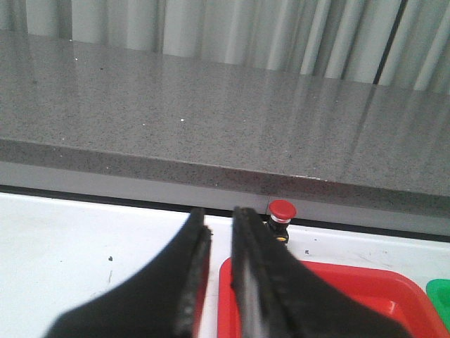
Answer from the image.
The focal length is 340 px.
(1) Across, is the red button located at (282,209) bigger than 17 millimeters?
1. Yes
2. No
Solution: 1
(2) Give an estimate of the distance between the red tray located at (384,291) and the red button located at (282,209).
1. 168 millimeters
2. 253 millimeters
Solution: 1
